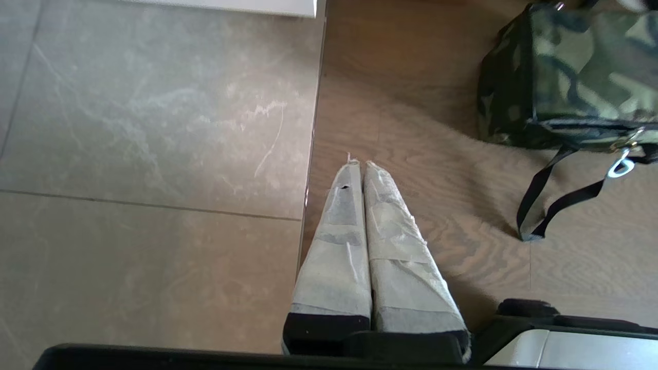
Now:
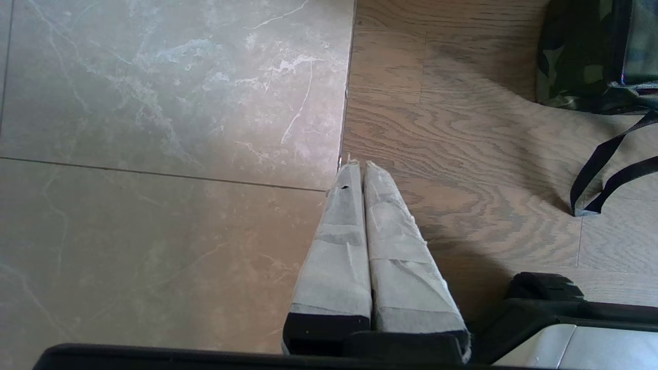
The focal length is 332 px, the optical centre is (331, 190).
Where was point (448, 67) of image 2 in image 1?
[401, 111]
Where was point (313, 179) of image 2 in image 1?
[283, 208]
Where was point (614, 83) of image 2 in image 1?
[529, 120]
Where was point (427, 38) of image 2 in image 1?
[382, 87]
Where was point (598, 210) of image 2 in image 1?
[542, 235]
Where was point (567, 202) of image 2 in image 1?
[515, 228]
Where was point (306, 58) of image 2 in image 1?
[278, 103]
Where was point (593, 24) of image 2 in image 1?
[511, 75]
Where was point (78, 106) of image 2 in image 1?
[73, 144]
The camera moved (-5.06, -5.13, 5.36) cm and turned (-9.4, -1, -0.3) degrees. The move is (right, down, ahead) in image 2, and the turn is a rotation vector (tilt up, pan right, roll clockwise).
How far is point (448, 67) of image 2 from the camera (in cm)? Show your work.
In image 1: (401, 111)
Lens distortion: small
With the camera's turn undone = (401, 111) rotated by (9.4, 1, 0.3) degrees = (412, 51)
Disparity in x = 412 - 448 = -36 px
Pixels from centre = 412 - 331 = 81 px
Depth = (focal length · move right - pixels from centre · move ahead) / disparity = (332 · (-5.06) - 81 · 5.36) / (-36) = (-1679.92 - 434.16) / (-36) = -2114.08 / (-36) = 58.7 cm
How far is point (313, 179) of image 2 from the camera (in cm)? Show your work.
In image 1: (283, 208)
Lens distortion: small
With the camera's turn undone = (283, 208) rotated by (9.4, 1, 0.3) degrees = (289, 153)
Disparity in y = 153 - 179 = -26 px
Pixels from centre = 153 - 190 = -37 px
Depth = (focal length · move down - pixels from centre · move ahead) / disparity = (332 · (-5.13) - (-37) · 5.36) / (-26) = (-1703.16 - (-198.32)) / (-26) = -1504.84 / (-26) = 57.9 cm
